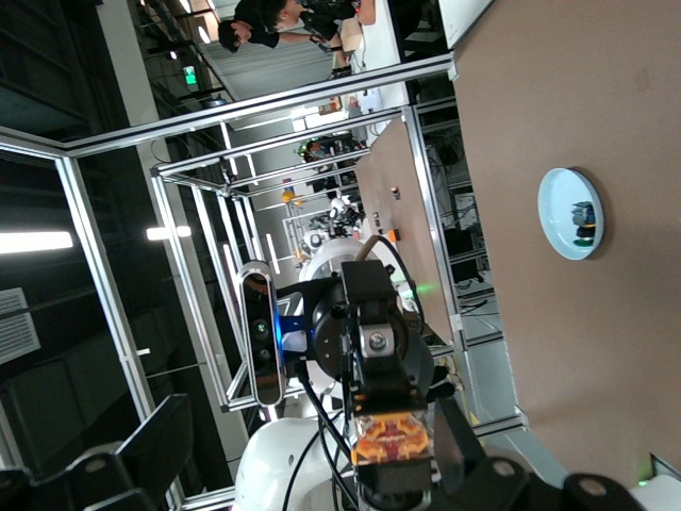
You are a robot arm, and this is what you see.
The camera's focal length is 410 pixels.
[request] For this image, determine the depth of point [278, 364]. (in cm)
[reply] 32.5
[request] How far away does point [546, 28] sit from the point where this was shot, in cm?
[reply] 75.1
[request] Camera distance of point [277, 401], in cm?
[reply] 33.2
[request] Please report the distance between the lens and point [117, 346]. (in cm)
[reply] 122.7
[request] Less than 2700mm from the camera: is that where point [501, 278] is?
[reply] yes
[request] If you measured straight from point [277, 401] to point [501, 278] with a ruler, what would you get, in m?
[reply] 1.045
